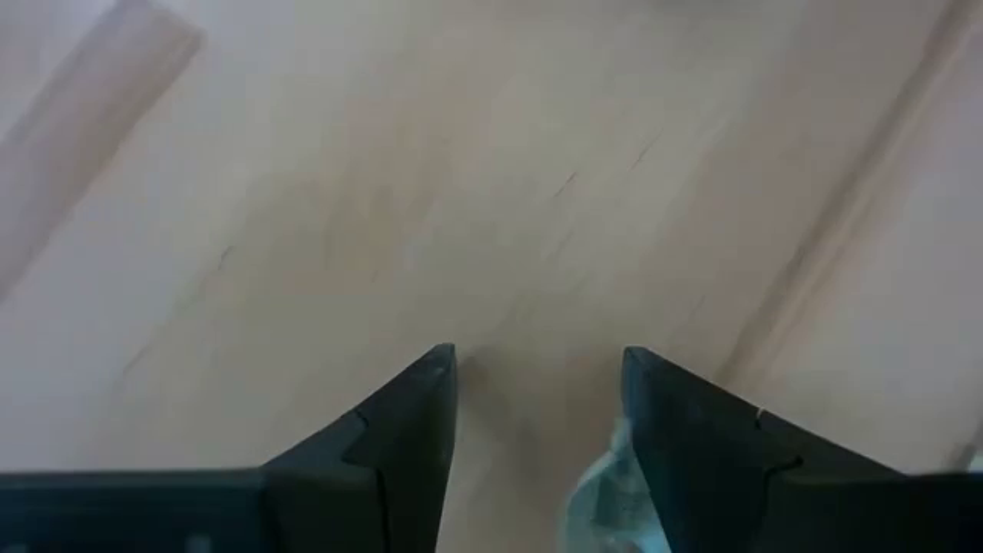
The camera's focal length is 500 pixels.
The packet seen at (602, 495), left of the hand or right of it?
Right.
